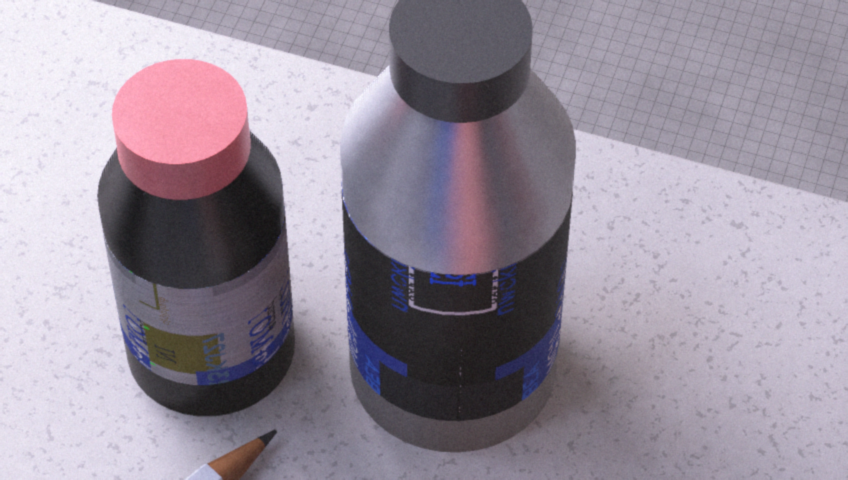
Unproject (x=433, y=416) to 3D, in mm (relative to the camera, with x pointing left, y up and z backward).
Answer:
(-2, -43, -554)

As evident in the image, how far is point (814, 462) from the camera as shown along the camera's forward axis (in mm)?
565

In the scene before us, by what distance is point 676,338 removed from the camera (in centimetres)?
58.6

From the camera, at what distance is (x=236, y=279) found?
1.735 ft

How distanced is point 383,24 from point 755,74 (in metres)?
0.244

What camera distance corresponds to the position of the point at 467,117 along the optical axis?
0.478 metres

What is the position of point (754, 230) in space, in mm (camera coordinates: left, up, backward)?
(-87, 3, -606)

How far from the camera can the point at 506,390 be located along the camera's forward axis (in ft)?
1.800

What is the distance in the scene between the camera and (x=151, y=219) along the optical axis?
20.26 inches

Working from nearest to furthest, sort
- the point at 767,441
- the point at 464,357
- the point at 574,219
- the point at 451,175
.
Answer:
the point at 451,175 < the point at 464,357 < the point at 767,441 < the point at 574,219

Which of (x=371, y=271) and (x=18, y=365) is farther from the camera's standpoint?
(x=18, y=365)

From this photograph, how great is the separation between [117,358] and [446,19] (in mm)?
153

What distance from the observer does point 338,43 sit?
4.897 ft

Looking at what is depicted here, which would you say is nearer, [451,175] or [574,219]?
[451,175]

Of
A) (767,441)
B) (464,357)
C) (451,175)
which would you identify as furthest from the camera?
(767,441)

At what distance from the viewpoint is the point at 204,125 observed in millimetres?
506

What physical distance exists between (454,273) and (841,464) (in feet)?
0.405

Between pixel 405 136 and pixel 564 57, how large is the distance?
1008 millimetres

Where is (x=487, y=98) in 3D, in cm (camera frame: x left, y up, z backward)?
(-1.3, 2.9, -47.4)

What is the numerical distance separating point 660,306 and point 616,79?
893 millimetres

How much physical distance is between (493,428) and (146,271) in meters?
0.096

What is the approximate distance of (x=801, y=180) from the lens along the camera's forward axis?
142.8 centimetres
